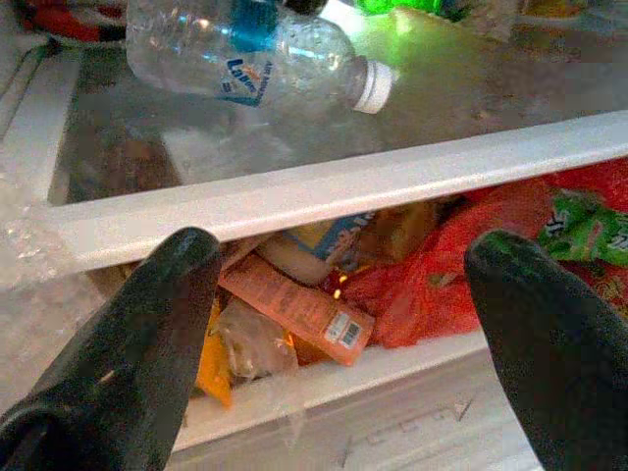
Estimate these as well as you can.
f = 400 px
**What is the range offset of the surface at <236, 397> behind the surface at <122, 221>?**
About 163mm further away.

**What's the camera's distance to the red bag near <422, 295>?**
That's 365mm.

**Where in the image do you see an orange packet, and how far from the camera (in millimetres)?**
<293, 309>, 349mm

